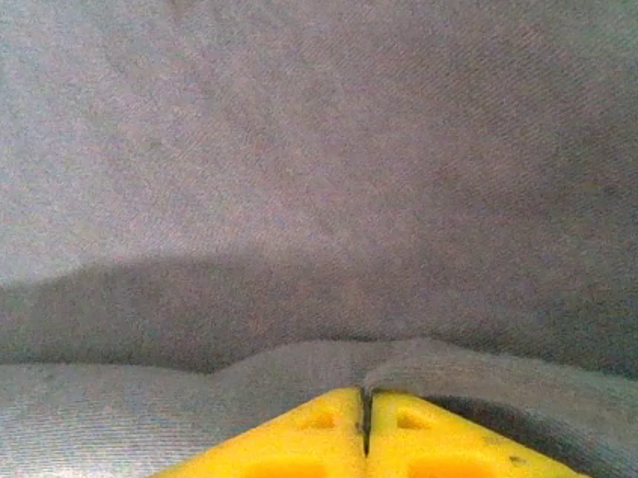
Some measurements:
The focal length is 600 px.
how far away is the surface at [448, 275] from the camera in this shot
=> 0.115 m
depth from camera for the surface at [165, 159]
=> 0.139 m
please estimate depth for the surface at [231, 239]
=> 0.136 m
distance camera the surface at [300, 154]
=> 0.122 m
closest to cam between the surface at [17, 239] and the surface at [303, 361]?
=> the surface at [303, 361]
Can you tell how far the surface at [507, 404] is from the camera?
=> 0.096 m
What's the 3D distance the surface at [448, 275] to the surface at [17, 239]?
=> 0.121 m
